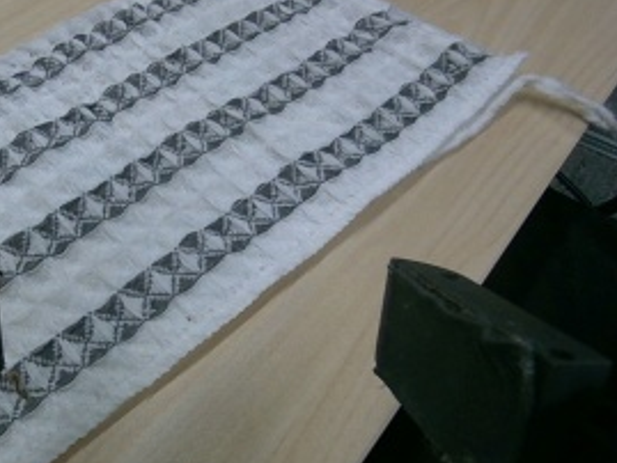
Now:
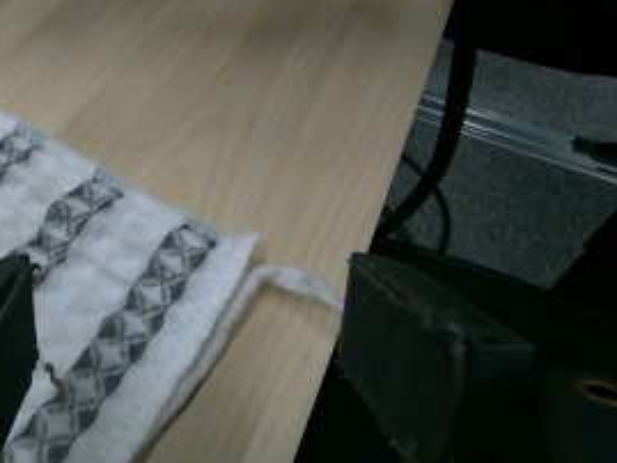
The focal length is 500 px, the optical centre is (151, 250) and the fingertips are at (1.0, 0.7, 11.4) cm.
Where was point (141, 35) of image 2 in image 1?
out of view
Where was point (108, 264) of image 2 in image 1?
[381, 75]
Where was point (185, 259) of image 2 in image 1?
[448, 76]
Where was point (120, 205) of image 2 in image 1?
[401, 30]
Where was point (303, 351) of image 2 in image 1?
[546, 145]
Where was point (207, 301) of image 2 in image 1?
[467, 103]
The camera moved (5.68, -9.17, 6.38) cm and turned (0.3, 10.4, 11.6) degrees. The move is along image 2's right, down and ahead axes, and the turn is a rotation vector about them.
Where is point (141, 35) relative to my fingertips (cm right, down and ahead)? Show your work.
Same point in image 1: out of view, so can't triangulate
Depth ~ 20.3 cm
Right of the camera = (x - centre x) * depth / focal length = (141 - 151) * 20.3 / 500 = -0.4 cm
Down from the camera = (y - centre y) * depth / focal length = (35 - 250) * 20.3 / 500 = -8.7 cm
Offset = (right, down, depth) - fingertips = (-0.4, -8.7, 20.3) - (1.0, 0.7, 11.4) = (-1.4, -9.4, 8.9) cm
Between the fingers? no
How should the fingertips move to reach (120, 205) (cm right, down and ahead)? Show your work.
Same point in image 1: (401, 30)
Lens distortion: small
Corrected for the turn = (401, 30) rotated by (-0.3, -10.4, -11.6) degrees = (252, 12)
Shift in y = 12 - 205 = -193 px
Pixels from centre = 12 - 250 = -238 px
Depth = (focal length * move down - pixels from centre * move ahead) / shift = (500 * (-9.17) - (-238) * 6.38) / (-193) = (-4585 - (-1518.44)) / (-193) = -3066.56 / (-193) = 15.9 cm
Right of the camera = (x - centre x) * depth / focal length = (120 - 151) * 15.9 / 500 = -1.0 cm
Down from the camera = (y - centre y) * depth / focal length = (205 - 250) * 15.9 / 500 = -1.4 cm
Offset = (right, down, depth) - fingertips = (-1.0, -1.4, 15.9) - (1.0, 0.7, 11.4) = (-2.0, -2.1, 4.5) cm
Between the fingers? no
